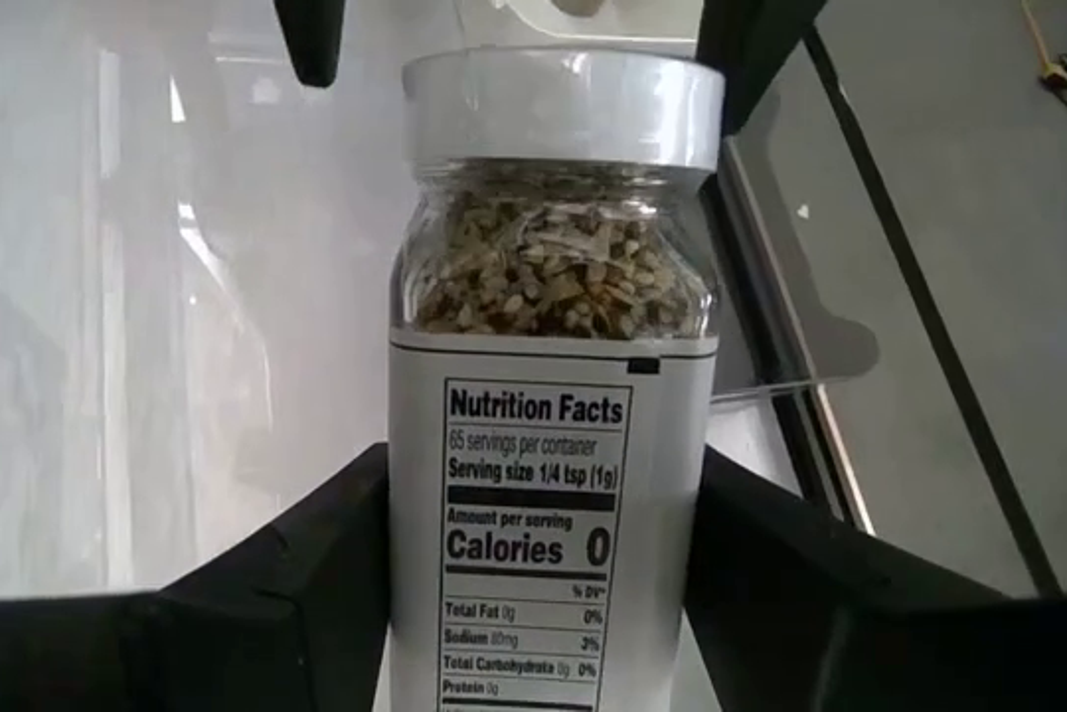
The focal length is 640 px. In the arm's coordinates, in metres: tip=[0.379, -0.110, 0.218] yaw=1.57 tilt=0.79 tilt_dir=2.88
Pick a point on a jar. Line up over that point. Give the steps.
Jar: at (554, 376)
Where the gripper would land: (540, 467)
Offset right in the picture ≈ -0.010 m (as if seen from straight overhead; perspective puts the point's pixel right of the landing spot)
Offset up in the picture ≈ 0.003 m
Picture right, in the arm's axes = (cos(yaw), sin(yaw)) = (cos(1.57), sin(1.57)) = (0.001, 1.000)
Picture up, in the arm's axes = (-sin(yaw), cos(yaw)) = (-1.000, 0.001)
Move = offset right × picture right + offset up × picture up = -0.010 × (0.001, 1.000) + 0.003 × (-1.000, 0.001) = (-0.003, -0.010) m
New position = tip + move = (0.379, -0.110) + (-0.003, -0.010) = (0.376, -0.120) m
Distance to move = √((-0.003)² + (-0.010)²) = 0.010 m
Already lined up (within 0.02 m)? 0.010 < 0.02, so yes
